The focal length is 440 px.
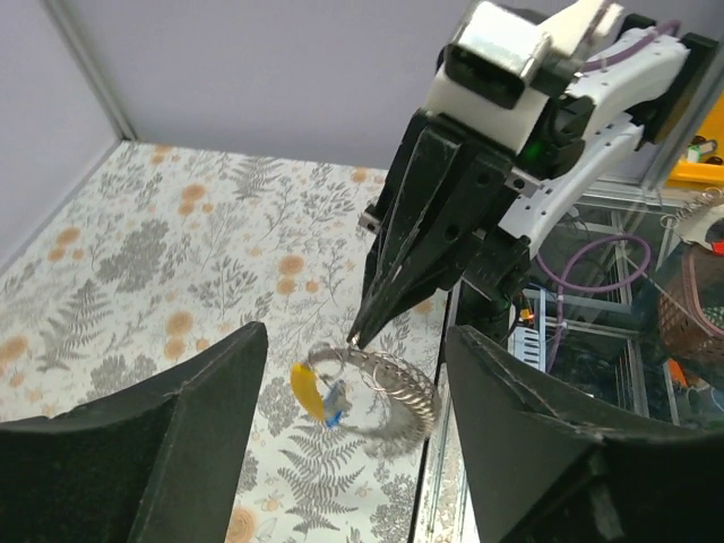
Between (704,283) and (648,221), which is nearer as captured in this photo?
(704,283)

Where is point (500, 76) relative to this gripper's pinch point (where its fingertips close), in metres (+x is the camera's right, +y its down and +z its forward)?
(0.067, -0.112, 0.054)

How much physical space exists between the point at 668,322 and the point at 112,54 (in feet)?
3.349

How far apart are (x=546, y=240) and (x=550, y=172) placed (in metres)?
0.372

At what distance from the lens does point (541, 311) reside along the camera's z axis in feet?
2.005

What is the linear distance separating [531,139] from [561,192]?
0.597 feet

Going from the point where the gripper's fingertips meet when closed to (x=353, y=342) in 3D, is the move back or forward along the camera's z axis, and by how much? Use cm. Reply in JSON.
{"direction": "forward", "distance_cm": 9.3}

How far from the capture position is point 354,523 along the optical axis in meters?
0.465

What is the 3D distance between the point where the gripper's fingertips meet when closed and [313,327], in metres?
0.472

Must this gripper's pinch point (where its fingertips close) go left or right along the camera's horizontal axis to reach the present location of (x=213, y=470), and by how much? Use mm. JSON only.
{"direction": "left", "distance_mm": 30}

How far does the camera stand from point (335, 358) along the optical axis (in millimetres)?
254

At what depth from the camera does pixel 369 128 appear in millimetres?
799

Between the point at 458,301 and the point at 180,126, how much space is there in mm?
678

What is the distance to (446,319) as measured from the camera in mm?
613

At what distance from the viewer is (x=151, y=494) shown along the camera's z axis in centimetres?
6.9

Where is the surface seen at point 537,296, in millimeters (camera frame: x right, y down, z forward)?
(247, 28, 626)

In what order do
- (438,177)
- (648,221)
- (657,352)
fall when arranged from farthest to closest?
(648,221)
(657,352)
(438,177)

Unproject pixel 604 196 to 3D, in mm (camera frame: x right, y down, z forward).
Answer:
(403, -136, 734)

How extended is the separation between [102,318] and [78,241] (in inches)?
7.35

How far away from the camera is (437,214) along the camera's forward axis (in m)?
0.241

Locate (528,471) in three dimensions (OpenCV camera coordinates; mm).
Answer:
(29, 35, 78)

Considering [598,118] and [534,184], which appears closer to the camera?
[534,184]

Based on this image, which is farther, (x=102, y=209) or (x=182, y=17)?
(x=102, y=209)

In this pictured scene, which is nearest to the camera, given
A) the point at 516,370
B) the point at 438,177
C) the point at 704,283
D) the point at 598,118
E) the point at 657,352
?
the point at 516,370

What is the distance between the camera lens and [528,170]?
0.351m

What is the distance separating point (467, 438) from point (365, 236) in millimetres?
600

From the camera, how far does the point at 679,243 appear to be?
26.42 inches
